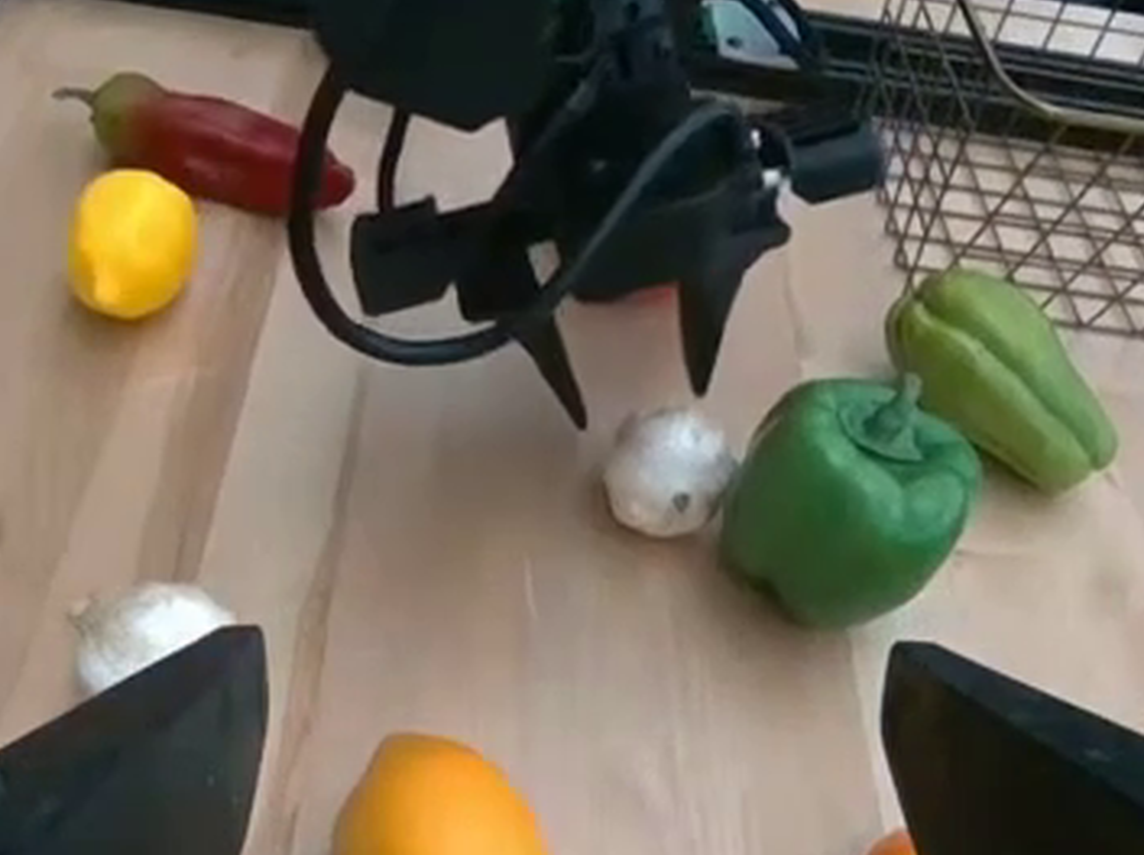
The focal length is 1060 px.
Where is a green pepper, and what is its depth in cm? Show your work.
Location: (853, 487)
Endpoints: (774, 598), (917, 405)
Apparent span = sqrt((917 - 774)^2 + (598 - 405)^2) = 240 px
Physical span ≈ 8.0 cm
Depth = focal length * physical span / apparent span = 1060 * 8.0 / 240 = 35.3 cm
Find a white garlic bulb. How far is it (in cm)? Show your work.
Location: (140, 623)
Endpoints: (76, 655), (199, 590)
Apparent span = sqrt((199 - 76)^2 + (655 - 590)^2) = 139 px
Physical span ≈ 3.9 cm
Depth = focal length * physical span / apparent span = 1060 * 3.9 / 139 = 29.7 cm
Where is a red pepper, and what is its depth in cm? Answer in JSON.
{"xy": [205, 144], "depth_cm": 46.6}
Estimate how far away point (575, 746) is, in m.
0.343
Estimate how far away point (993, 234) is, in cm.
55.2
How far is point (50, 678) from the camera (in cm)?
33.2
